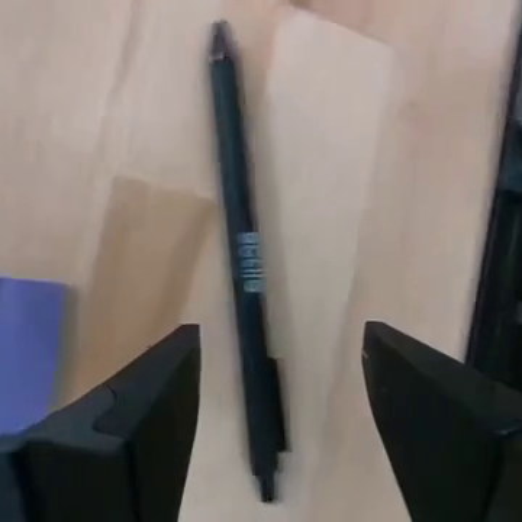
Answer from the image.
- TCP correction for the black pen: Left 0.3 in, then down 0.9 in
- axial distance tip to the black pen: 1.1 in
